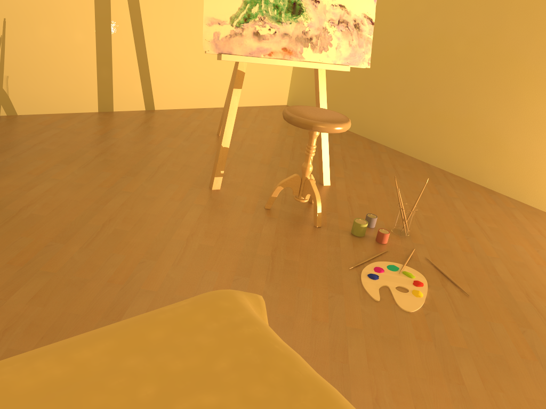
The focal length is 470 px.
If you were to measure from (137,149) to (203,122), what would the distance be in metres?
0.93

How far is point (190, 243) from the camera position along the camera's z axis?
83.4 inches

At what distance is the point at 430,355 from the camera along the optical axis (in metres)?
1.67

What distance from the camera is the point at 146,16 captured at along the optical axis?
366 centimetres

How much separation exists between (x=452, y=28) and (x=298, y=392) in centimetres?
334

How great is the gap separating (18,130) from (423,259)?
263cm

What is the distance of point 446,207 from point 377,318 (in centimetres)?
142

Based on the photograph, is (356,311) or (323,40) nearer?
(356,311)

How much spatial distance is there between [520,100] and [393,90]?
103cm

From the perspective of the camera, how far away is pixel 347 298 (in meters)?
1.92

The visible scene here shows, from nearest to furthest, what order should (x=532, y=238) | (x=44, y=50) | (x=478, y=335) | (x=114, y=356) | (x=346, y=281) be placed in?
(x=114, y=356) < (x=478, y=335) < (x=346, y=281) < (x=532, y=238) < (x=44, y=50)

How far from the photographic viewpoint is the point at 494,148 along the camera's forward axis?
11.1 feet

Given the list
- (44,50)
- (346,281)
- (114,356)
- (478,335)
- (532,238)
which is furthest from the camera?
(44,50)

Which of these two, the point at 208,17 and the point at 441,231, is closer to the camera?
the point at 208,17

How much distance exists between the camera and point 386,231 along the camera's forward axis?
7.90 feet

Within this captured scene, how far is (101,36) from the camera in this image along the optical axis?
3506 mm

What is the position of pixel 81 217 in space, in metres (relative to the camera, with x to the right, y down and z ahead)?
(-0.88, 0.06, 2.18)

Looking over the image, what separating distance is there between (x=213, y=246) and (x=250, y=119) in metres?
2.29

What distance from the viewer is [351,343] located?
167 centimetres

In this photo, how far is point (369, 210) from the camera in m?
2.76

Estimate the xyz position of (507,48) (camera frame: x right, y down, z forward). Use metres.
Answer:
(1.59, -1.06, 3.21)

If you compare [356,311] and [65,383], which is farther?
[356,311]

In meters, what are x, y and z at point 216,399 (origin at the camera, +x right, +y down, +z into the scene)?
(-0.10, 0.34, 0.83)
